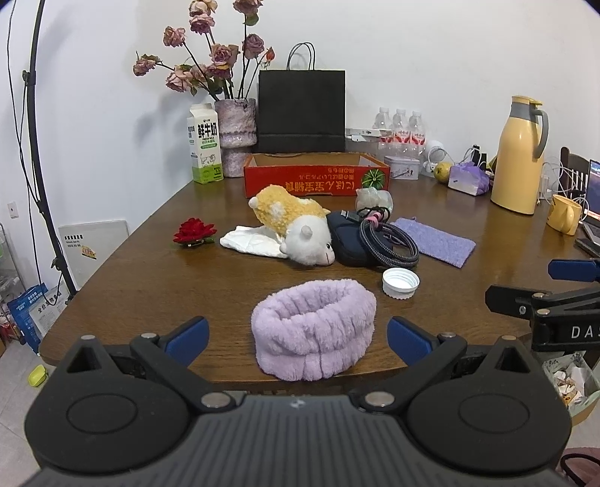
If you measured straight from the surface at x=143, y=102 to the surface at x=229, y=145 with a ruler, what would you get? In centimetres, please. 40.8
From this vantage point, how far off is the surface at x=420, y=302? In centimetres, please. 27.5
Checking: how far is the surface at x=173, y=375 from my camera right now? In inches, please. 2.7
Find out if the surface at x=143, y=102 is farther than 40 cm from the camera Yes
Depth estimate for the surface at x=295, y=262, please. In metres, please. 0.355
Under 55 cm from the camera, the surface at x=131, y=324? Yes
